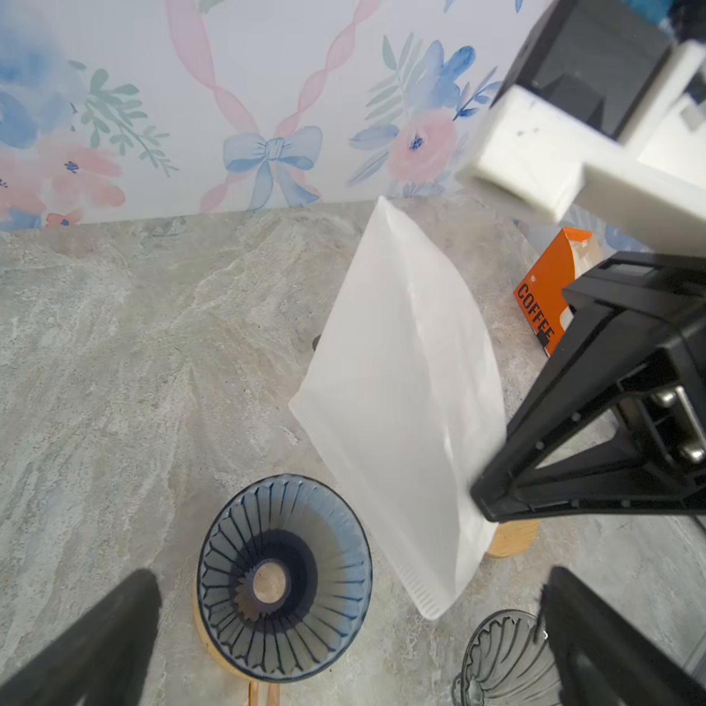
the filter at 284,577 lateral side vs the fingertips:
left
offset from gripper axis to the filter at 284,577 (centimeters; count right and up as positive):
[-4.3, -15.5]
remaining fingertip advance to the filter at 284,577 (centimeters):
11.7
